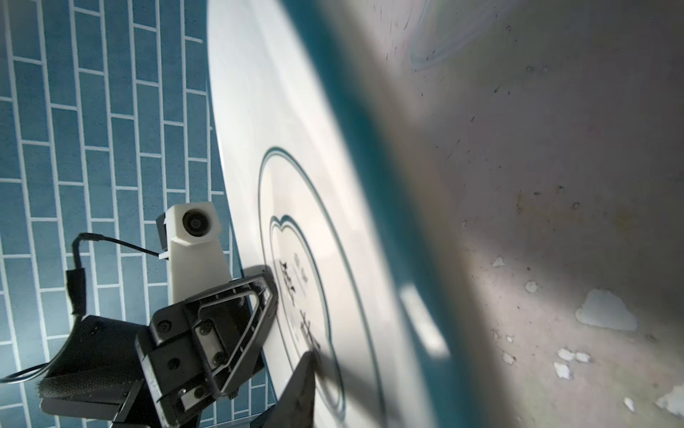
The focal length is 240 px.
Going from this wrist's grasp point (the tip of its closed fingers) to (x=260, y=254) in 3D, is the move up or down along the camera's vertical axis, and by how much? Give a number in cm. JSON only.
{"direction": "up", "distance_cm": 3.2}

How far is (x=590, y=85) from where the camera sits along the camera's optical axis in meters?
0.117

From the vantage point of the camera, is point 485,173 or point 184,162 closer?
point 485,173

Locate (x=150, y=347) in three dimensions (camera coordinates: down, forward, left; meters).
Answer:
(0.073, 0.149, 0.121)

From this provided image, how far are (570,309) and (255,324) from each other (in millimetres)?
177

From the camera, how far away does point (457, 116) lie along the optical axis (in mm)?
196

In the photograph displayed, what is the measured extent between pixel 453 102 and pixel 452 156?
0.138 ft

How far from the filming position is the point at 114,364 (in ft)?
0.618

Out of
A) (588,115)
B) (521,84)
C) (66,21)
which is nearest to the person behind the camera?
(588,115)

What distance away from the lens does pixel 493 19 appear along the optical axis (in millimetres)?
166

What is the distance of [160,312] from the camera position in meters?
0.150

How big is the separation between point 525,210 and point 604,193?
0.118 ft

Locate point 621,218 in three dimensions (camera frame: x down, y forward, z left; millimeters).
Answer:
(-1, 107, -123)

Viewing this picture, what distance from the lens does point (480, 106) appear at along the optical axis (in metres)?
0.176

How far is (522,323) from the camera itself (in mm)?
146

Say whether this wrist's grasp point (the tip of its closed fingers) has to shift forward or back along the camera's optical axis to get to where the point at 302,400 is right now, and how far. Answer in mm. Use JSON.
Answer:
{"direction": "back", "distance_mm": 26}

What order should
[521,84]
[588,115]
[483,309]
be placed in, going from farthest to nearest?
[483,309] → [521,84] → [588,115]

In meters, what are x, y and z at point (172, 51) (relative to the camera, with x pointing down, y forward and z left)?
(-0.313, 0.474, 0.342)

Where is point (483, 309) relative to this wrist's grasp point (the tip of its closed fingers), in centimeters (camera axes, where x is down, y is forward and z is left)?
(0.8, 7.6, -9.8)

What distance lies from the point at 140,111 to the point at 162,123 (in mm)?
39

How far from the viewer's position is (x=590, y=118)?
0.385ft

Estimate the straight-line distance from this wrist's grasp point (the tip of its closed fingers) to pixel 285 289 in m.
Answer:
0.045

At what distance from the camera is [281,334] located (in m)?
0.138

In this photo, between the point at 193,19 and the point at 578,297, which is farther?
the point at 193,19

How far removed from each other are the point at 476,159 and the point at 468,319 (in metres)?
0.112

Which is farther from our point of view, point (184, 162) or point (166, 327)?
point (184, 162)

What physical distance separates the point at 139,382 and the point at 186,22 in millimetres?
584
